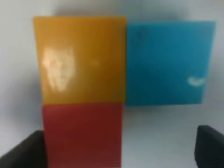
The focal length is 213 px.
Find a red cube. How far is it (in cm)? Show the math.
Pixel: (82, 135)
Edges: (44, 135), (121, 135)
Size in the image = 121 − 44 = 77 px
True size ≈ 3.9 cm
Distance = focal length × true size ÷ size in the image = 213 × 3.9 ÷ 77 = 10.8 cm
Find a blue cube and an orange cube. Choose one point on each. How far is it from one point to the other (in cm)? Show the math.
Blue cube: at (168, 63), depth ≈ 10.3 cm
Orange cube: at (82, 59), depth ≈ 9.9 cm
Difference across the image ≈ 4.1 cm
Depth difference = 10.3 − 9.9 = 0.4 cm
Straight-line distance = √(difference across the image² + depth difference²) = √(4.1² + 0.4²) = 4.1 cm
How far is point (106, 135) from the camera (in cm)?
11.0
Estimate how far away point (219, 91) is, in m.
0.14
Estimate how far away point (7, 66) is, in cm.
13.1
